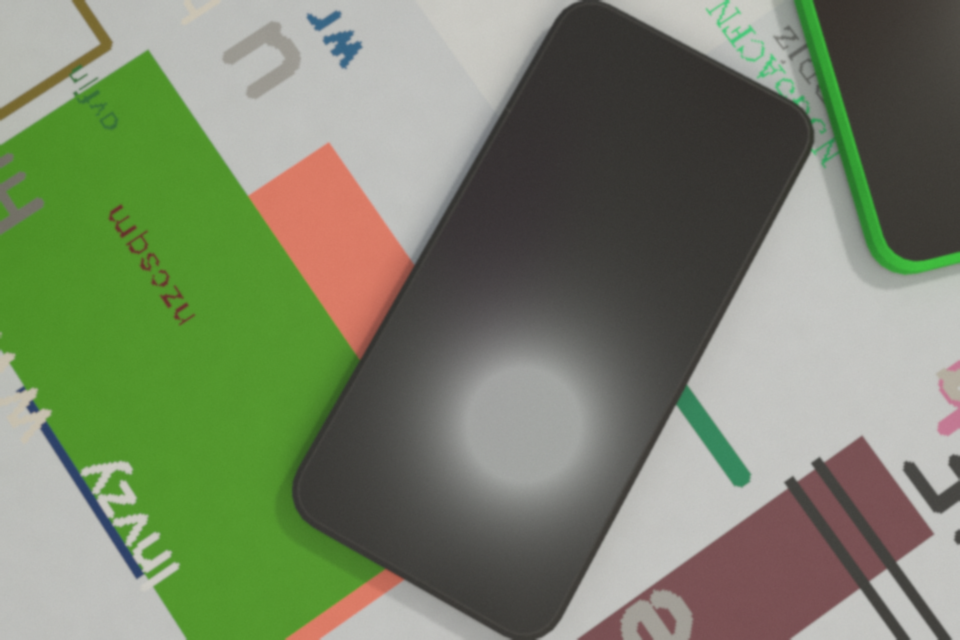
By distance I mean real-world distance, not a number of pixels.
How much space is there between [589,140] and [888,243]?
7.4cm

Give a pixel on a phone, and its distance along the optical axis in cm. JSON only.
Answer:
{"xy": [554, 319], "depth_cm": 28.4}

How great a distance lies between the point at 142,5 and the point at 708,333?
0.527 ft

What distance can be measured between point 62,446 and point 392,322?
0.084m

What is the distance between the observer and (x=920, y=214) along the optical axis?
0.288 meters

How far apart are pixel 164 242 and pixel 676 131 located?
0.414 feet

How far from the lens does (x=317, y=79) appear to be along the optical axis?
30.0cm

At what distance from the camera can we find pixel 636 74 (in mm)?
292

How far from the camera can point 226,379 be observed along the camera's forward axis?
290mm

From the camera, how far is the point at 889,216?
0.287 meters

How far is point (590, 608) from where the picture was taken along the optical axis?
0.929 ft

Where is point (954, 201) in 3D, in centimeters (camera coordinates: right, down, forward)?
(11.2, -2.8, 28.8)

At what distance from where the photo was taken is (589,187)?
28.8 cm

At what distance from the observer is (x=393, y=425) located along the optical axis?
0.921ft

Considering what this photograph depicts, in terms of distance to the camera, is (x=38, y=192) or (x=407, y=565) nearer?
(x=407, y=565)

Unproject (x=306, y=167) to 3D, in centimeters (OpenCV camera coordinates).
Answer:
(-4.2, -3.7, 29.7)
